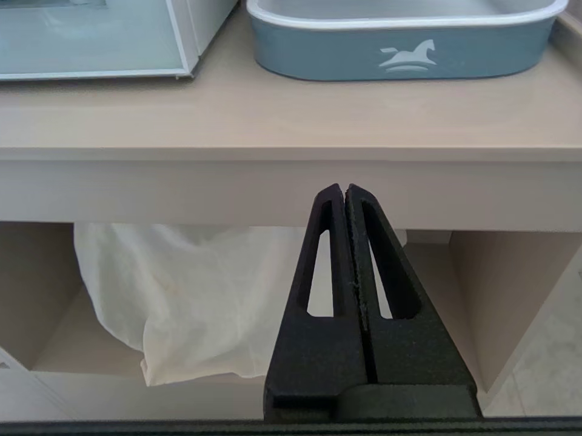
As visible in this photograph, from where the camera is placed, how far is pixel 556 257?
428mm

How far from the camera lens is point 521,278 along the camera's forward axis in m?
0.516

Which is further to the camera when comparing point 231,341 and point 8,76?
point 231,341

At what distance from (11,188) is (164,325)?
370 millimetres

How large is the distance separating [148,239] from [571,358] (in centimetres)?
115.7

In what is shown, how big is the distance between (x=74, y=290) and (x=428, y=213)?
773 mm

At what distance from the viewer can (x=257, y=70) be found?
0.439 meters

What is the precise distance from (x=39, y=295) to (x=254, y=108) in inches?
24.79

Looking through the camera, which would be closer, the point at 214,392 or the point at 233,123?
the point at 233,123

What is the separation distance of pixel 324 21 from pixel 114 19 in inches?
7.90

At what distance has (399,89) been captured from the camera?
38.5cm

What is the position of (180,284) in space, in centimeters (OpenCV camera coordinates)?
(-17.8, 10.6, 63.8)

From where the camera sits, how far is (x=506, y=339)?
557 mm

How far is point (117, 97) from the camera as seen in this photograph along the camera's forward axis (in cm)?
41.1

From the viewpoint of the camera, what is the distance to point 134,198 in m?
0.390

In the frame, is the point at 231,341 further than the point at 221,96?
Yes

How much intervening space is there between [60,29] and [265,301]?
419mm

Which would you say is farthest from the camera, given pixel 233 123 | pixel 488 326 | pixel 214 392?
pixel 214 392

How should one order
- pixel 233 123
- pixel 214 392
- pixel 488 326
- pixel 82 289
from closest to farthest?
pixel 233 123 → pixel 488 326 → pixel 214 392 → pixel 82 289

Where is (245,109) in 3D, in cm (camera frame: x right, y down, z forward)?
(-4.4, -10.5, 37.7)

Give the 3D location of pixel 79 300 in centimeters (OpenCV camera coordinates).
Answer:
(-44.2, 17.2, 83.5)

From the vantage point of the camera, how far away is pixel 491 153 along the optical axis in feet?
1.006

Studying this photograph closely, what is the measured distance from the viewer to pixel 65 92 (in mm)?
429
